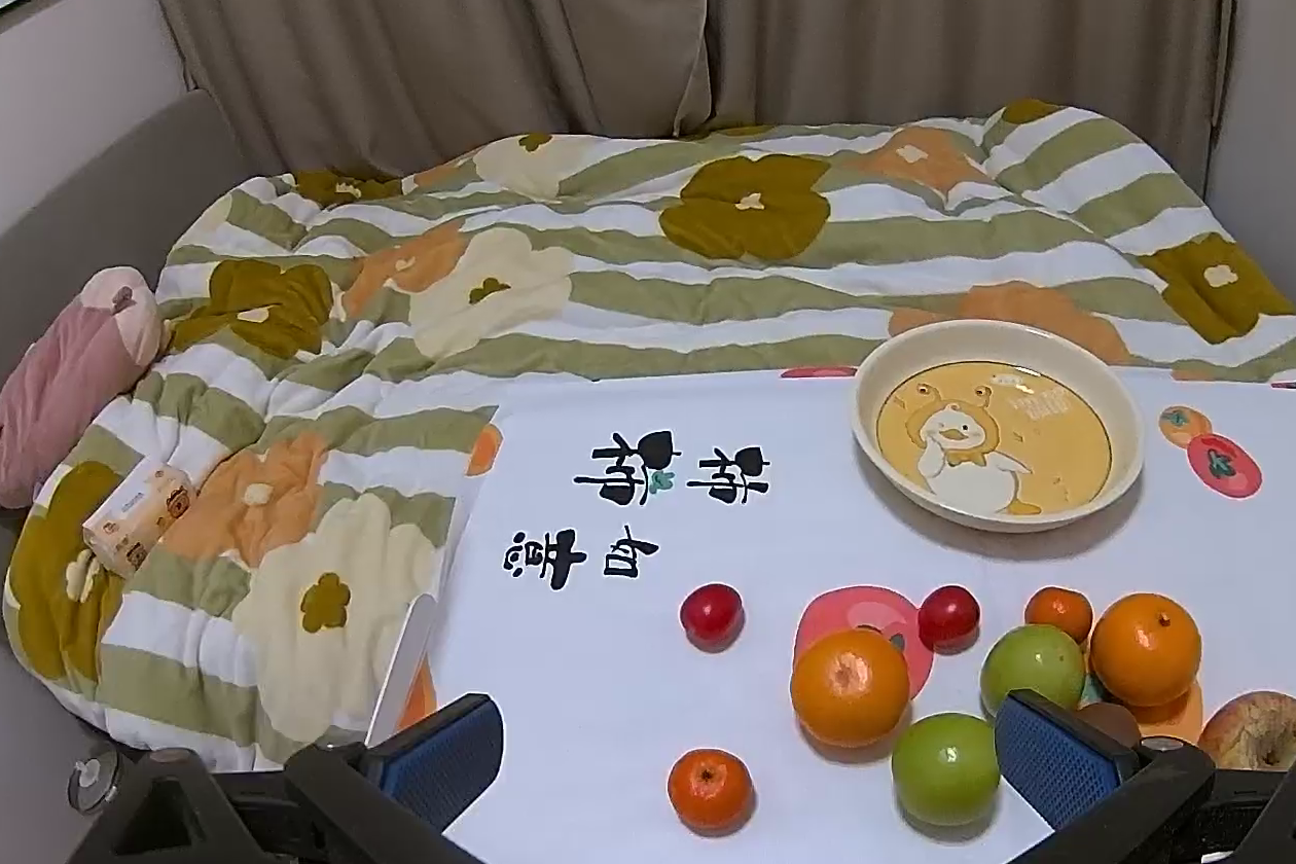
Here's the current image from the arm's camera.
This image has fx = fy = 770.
I'm curious how wide the orange seen at (853, 673) is. In cm, please.
Answer: Approximately 5.6 cm
If you measured from the camera, would the cream plate seen at (1002, 427) or the orange seen at (853, 673) be closer?
Answer: The orange
distance from camera to the apple seen at (944, 765)? In cm, please.
Answer: Approximately 31.6 cm
